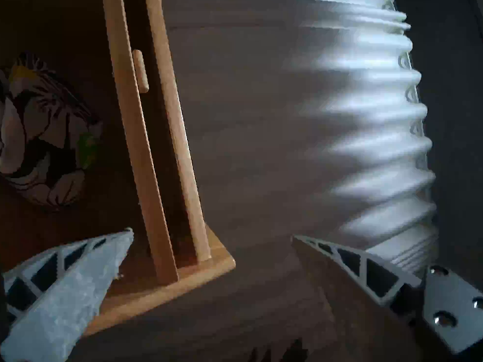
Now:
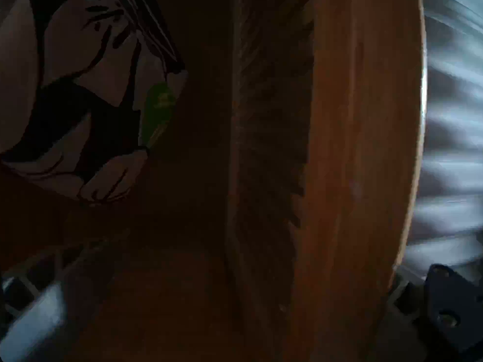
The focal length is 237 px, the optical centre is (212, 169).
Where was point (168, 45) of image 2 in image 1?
[85, 109]
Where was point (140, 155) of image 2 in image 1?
[79, 173]
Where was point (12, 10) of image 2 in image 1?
[6, 110]
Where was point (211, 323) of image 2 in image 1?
[137, 257]
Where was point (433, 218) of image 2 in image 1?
[360, 191]
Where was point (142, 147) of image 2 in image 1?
[80, 169]
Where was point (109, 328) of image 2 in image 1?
hidden
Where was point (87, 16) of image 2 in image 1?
[39, 106]
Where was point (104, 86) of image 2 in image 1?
[53, 139]
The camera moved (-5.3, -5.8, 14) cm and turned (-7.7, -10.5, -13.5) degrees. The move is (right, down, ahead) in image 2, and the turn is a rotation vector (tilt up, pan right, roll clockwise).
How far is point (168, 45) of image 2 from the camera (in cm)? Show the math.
In image 1: (85, 109)
Lens distortion: too large to triangulate
Depth by eye: about 19.0 cm
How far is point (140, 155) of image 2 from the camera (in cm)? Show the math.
In image 1: (79, 173)
Lens distortion: too large to triangulate
Depth by eye: about 17.4 cm
